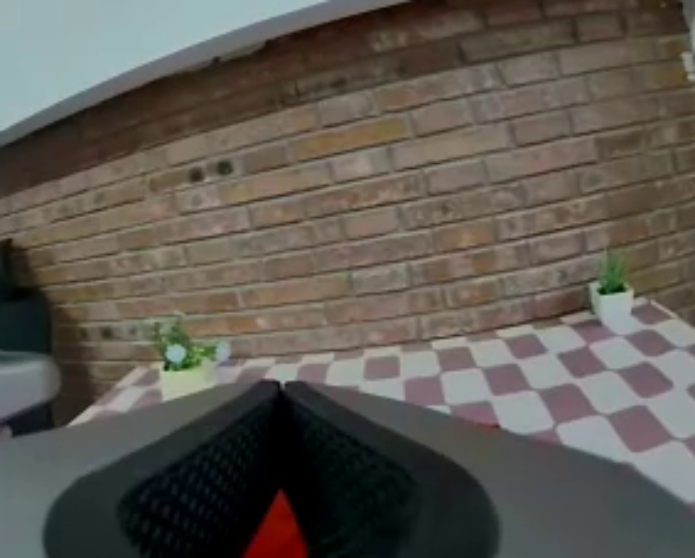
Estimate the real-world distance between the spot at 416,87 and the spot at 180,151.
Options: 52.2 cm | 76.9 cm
52.2 cm

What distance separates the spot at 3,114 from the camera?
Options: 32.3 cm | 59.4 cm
59.4 cm

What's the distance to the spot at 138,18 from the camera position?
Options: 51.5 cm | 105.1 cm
51.5 cm

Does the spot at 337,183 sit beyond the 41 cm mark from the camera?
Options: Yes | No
Yes

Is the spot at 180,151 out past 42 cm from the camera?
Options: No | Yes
Yes

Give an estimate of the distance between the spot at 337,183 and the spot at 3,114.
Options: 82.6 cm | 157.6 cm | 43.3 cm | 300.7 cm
82.6 cm

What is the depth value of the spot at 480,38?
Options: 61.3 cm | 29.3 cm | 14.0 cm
61.3 cm

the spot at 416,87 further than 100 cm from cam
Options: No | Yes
No

